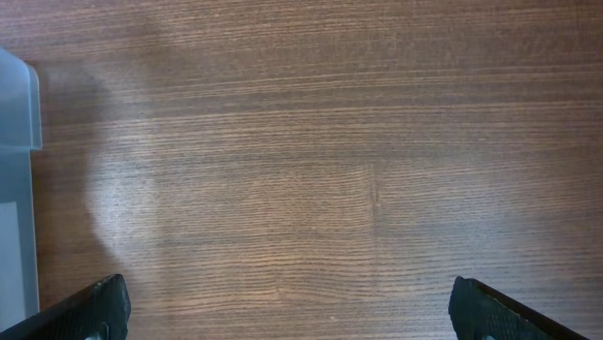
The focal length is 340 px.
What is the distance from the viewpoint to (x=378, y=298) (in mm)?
252

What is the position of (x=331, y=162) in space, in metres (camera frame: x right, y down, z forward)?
(0.023, -0.005, 0.257)

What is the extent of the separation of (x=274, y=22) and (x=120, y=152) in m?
0.157

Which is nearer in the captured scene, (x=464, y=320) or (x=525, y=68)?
(x=464, y=320)

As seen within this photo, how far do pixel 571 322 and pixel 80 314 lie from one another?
0.318 m

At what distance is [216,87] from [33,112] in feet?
0.464

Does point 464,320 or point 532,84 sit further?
point 532,84

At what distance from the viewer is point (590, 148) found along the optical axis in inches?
10.10

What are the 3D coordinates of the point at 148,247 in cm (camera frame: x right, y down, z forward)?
(-11.7, 5.9, 25.4)

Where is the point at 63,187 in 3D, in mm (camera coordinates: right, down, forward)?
(-185, 14, 256)

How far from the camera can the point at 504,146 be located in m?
0.257

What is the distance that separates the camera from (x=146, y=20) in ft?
0.861

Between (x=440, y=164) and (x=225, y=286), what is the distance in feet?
0.616

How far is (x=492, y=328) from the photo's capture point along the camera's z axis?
79 millimetres

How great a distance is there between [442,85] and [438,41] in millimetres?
34

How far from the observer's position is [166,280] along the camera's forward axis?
0.829 ft

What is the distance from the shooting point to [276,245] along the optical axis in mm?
254

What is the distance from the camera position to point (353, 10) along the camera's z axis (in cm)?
26.2

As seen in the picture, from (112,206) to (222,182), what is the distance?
0.288ft

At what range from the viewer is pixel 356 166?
256mm
